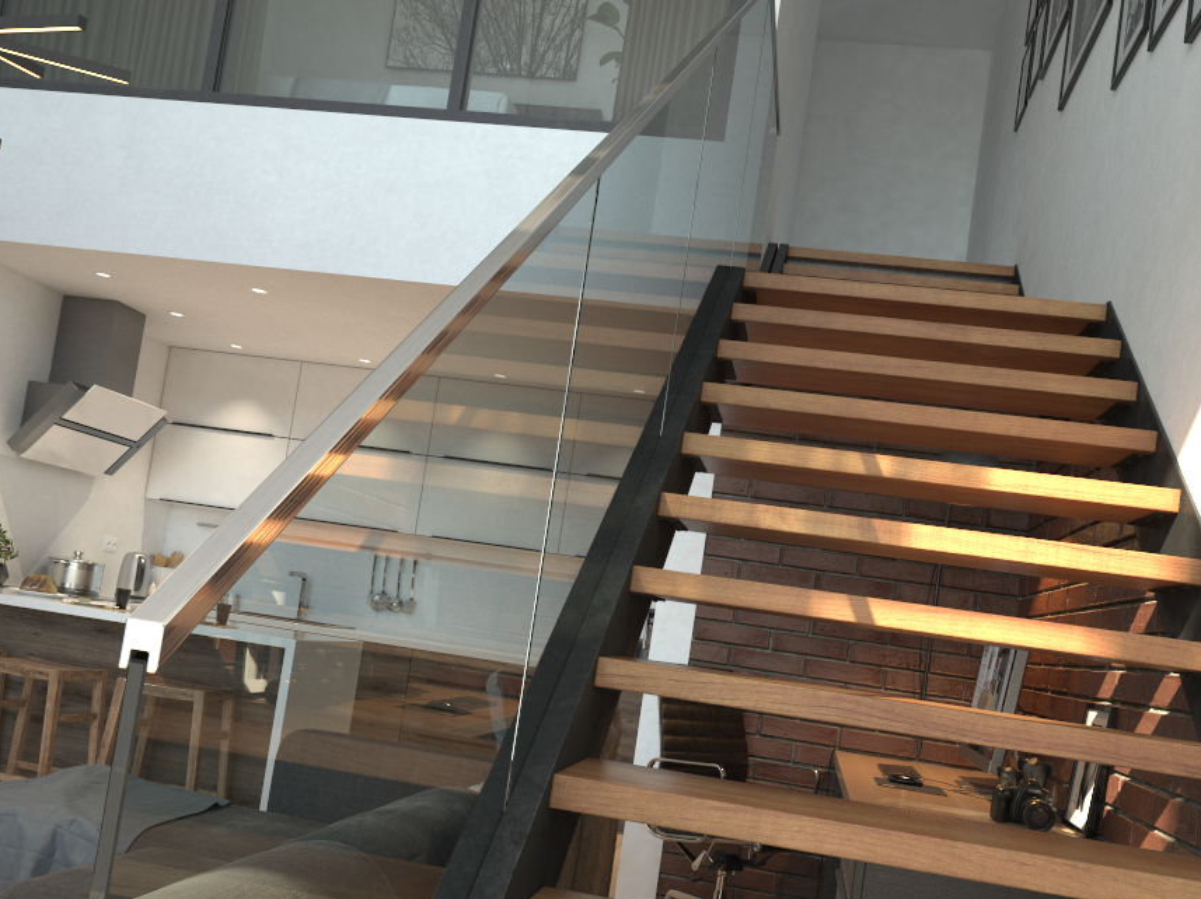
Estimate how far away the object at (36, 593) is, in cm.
576.1
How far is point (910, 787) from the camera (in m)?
3.703
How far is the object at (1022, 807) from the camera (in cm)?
309.0
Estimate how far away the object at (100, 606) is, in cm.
551.8
